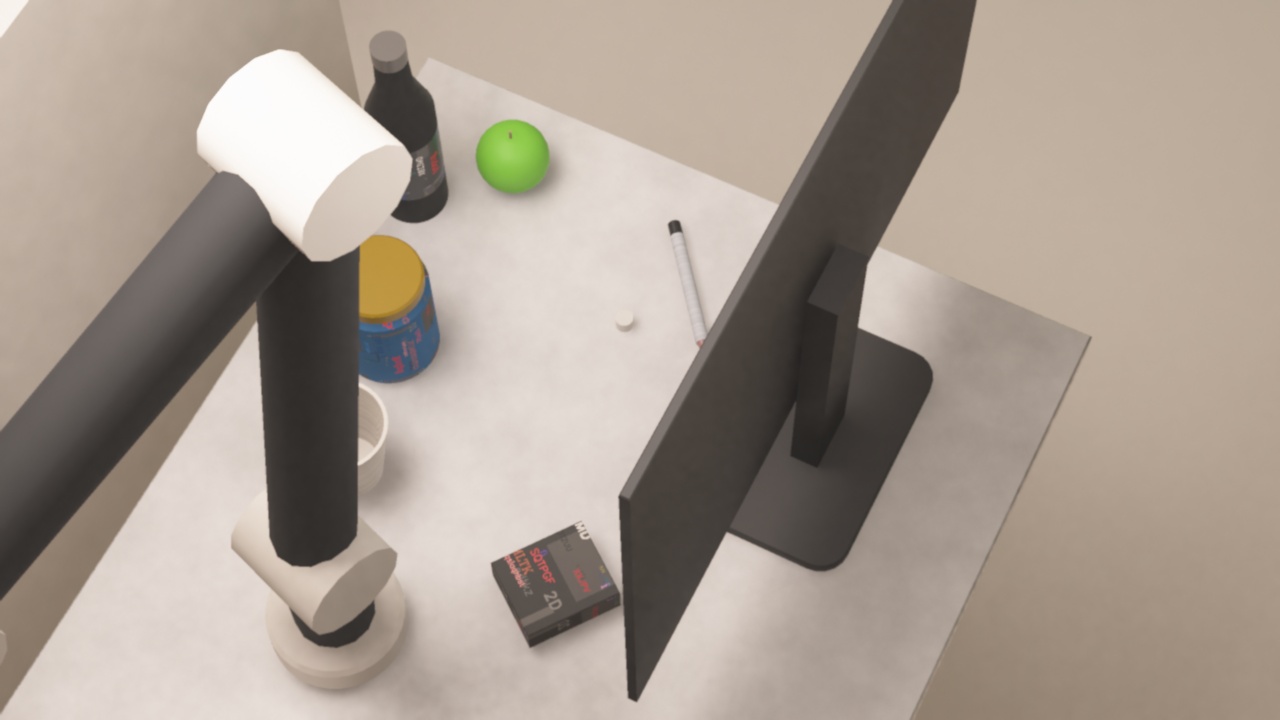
what depth is the marker near (687, 281) at
Report lengths in feet. -> 6.7
Measure how far the monitor near (796, 354) and the cap near (624, 320) are from each other. Report lengths in feet. -> 0.9
How far is the cap near (624, 320) from me, looking through this camera, in feet? -> 6.6
Quick one: depth of the bottle near (408, 125), in feet? -> 6.4
